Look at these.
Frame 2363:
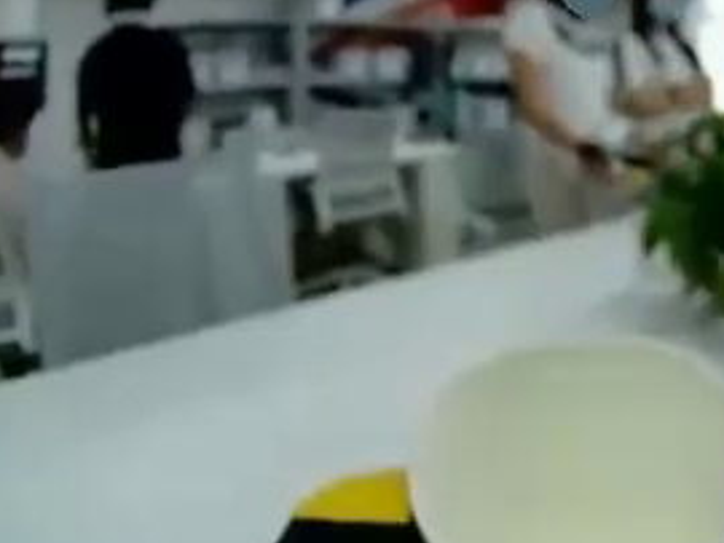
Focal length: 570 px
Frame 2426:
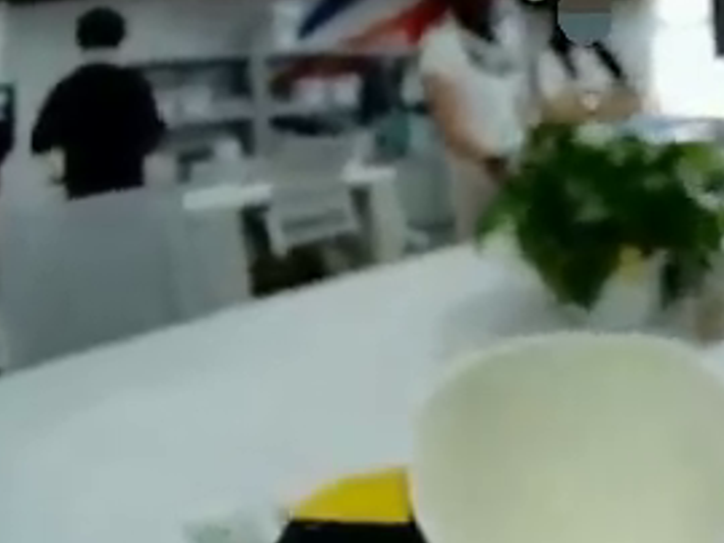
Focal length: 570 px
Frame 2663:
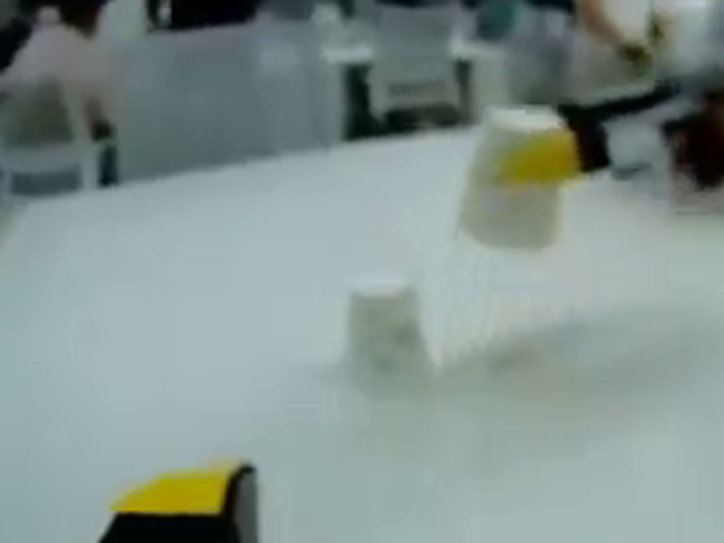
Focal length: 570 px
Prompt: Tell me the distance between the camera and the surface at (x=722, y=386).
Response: 38.7 cm

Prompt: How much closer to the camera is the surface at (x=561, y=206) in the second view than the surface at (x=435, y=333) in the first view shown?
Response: 13.0 cm

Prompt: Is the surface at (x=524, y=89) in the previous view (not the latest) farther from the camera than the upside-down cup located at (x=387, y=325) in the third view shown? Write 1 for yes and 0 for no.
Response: 1

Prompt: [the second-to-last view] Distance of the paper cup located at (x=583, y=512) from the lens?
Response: 12.1 cm

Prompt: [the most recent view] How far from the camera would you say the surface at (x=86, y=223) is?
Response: 84.5 cm

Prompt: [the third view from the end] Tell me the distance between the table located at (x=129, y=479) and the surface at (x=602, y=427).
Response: 55.6 cm

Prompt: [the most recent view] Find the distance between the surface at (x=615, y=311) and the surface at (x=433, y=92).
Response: 257.8 cm

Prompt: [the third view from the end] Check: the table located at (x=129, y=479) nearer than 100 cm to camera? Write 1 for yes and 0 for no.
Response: 1

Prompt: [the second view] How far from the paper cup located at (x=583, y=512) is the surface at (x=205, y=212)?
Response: 285.4 cm

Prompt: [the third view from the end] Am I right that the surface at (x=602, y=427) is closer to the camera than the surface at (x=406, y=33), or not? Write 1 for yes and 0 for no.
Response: 1

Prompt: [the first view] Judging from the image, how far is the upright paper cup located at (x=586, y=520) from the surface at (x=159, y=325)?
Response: 87.8 cm

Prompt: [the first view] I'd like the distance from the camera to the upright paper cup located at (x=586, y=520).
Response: 11.9 cm

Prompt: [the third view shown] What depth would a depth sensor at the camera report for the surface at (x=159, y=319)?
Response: 56.9 cm

